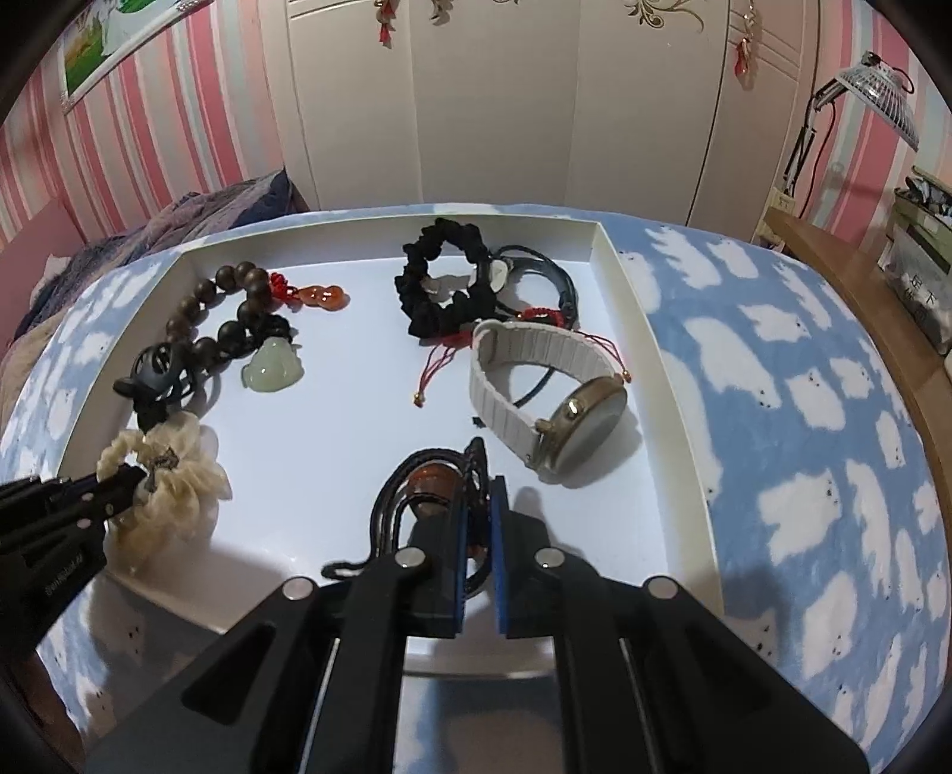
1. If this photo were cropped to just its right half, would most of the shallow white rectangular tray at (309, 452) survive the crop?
no
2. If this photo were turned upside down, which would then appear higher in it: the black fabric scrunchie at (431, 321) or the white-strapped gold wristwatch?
the white-strapped gold wristwatch
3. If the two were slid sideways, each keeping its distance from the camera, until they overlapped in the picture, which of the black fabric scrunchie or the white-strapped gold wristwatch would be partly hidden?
the black fabric scrunchie
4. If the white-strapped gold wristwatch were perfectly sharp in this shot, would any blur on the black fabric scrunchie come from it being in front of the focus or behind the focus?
behind the focus
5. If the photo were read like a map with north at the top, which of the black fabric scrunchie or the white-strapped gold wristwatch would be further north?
the black fabric scrunchie
